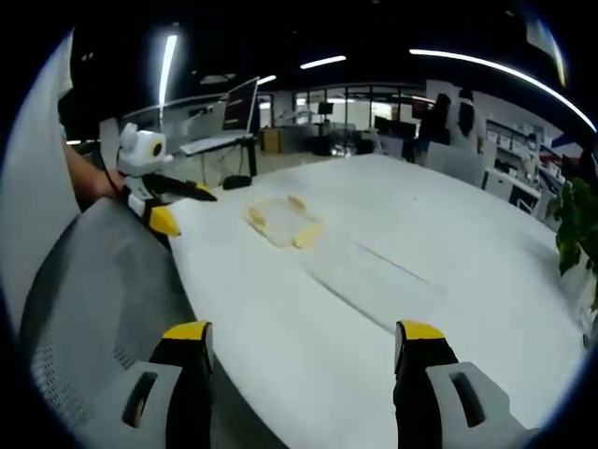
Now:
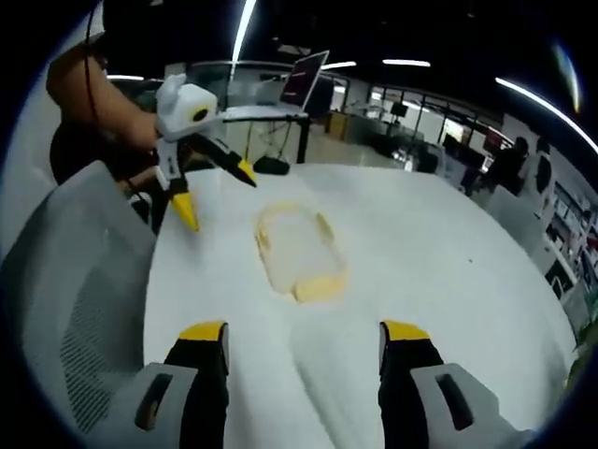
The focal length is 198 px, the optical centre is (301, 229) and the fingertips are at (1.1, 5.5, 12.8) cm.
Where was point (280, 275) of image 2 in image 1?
[278, 237]
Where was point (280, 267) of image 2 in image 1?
[277, 232]
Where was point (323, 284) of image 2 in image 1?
[310, 234]
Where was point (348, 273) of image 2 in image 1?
[326, 225]
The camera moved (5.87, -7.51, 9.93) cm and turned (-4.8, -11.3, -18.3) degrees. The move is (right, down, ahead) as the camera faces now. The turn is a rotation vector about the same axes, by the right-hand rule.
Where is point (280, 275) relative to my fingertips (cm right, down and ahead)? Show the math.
Same point in image 1: (278, 237)
Lens distortion: small
Without the rotation = (278, 237) rotated by (4.8, 11.3, 18.3) degrees = (318, 219)
Parallax in y = 219 − 275 = -56 px
Pixels from centre = 219 − 229 = -10 px
Depth = (focal length × move down − pixels from centre × move ahead) ÷ parallax = (198 × (-7.51) − (-10) × 9.93) ÷ (-56) = (-1486.98 − (-99.3)) ÷ (-56) = -1387.68 ÷ (-56) = 24.8 cm
Right of the camera ≈ -2.7 cm
Down from the camera ≈ 5.9 cm
Offset = (right, down, depth) − fingertips = (-2.7, 5.9, 24.8) − (1.1, 5.5, 12.8) = (-3.8, 0.4, 12.0) cm
If I closed now, would that point be between the fingertips? no
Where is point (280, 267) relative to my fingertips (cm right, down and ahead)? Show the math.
Same point in image 1: (277, 232)
Lens distortion: small
Without the rotation = (277, 232) rotated by (4.8, 11.3, 18.3) degrees = (318, 214)
Parallax in y = 214 − 267 = -53 px
Pixels from centre = 214 − 229 = -15 px
Depth = (focal length × move down − pixels from centre × move ahead) ÷ parallax = (198 × (-7.51) − (-15) × 9.93) ÷ (-53) = (-1486.98 − (-148.95)) ÷ (-53) = -1338.03 ÷ (-53) = 25.2 cm
Right of the camera = (x − centre x) × depth ÷ focal length = (280 − 301) × 25.2 ÷ 198 = -2.7 cm
Down from the camera = (y − centre y) × depth ÷ focal length = (267 − 229) × 25.2 ÷ 198 = 4.8 cm
Offset = (right, down, depth) − fingertips = (-2.7, 4.8, 25.2) − (1.1, 5.5, 12.8) = (-3.8, -0.7, 12.4) cm
If I closed now, would that point be between the fingertips? no
